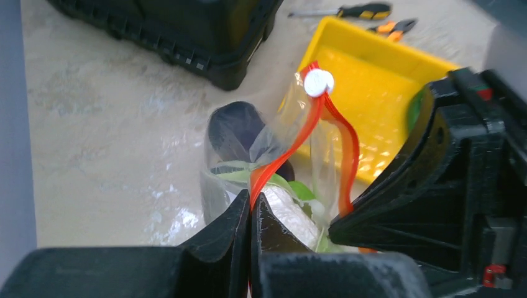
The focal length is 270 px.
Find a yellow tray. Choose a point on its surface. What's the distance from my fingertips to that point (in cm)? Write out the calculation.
Where the fingertips would meet: at (253, 194), depth ≈ 14.8 cm
Yellow tray: at (381, 71), depth ≈ 50.3 cm
Forward = object depth - fingertip depth = 50.3 - 14.8 = 35.5 cm
Right of the fingertips ≈ 22.3 cm
Down from the fingertips ≈ -17.4 cm
Distance = √(forward² + right² + down²) = √(35.5² + 22.3² + (-17.4)²) = 45.4 cm
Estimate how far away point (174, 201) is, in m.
0.43
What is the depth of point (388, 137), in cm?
47.1
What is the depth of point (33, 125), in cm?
45.8
